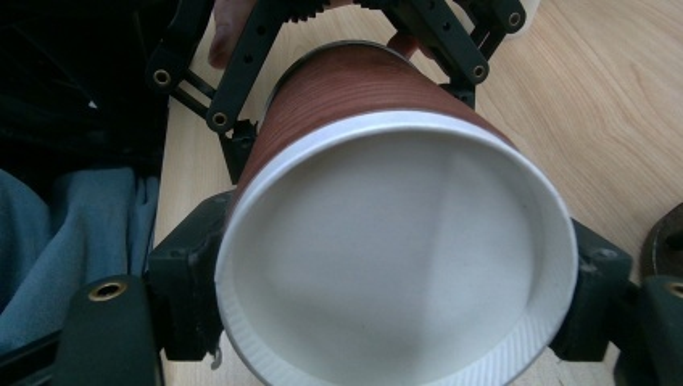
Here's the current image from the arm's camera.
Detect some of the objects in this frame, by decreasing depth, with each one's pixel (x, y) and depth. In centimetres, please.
1. blue denim jeans: [94, 224]; 21.2 cm
2. dark round object: [662, 250]; 16.5 cm

